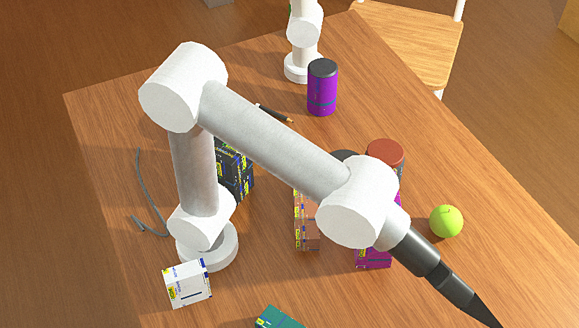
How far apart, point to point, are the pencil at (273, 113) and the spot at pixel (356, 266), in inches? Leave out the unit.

16.9

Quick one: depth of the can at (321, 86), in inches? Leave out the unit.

51.3

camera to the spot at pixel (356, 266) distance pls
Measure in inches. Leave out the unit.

43.6

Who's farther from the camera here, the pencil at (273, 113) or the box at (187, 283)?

pencil

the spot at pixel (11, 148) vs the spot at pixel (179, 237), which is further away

spot at pixel (11, 148)

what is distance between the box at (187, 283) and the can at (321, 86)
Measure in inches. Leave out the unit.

20.6

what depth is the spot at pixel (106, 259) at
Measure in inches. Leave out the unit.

84.7

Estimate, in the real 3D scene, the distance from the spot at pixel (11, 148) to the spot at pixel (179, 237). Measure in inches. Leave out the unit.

68.8

